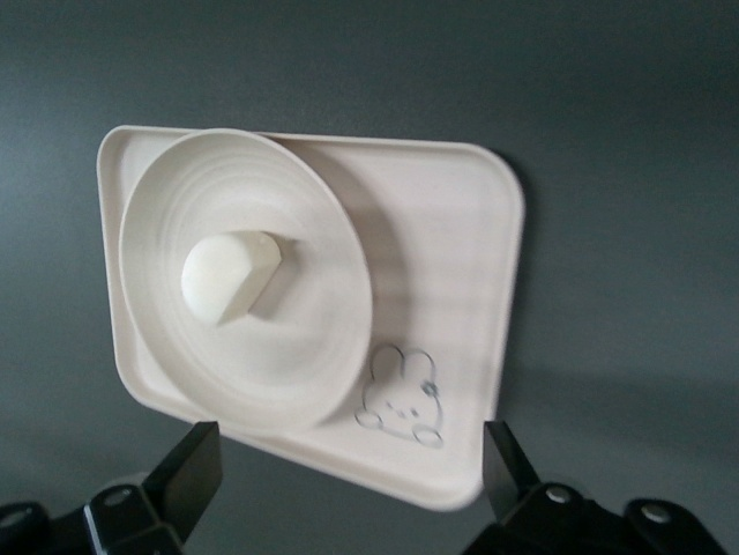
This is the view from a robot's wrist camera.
From where the picture was taken, the plate at pixel (313, 347) is about 302 millimeters away.
Seen from the camera, the tray at pixel (456, 254) lies at a depth of 250 millimeters.
In this photo, of the bun at pixel (226, 279) and the spot at (60, 289), the one closer to the camera is the bun at pixel (226, 279).
